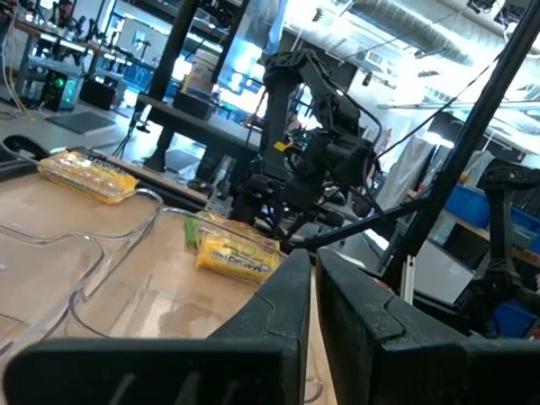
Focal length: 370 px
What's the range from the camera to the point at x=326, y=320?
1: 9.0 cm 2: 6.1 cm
1

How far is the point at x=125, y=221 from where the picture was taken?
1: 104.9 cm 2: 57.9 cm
2

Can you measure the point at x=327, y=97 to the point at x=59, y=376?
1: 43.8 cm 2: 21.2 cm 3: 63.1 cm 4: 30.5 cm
3

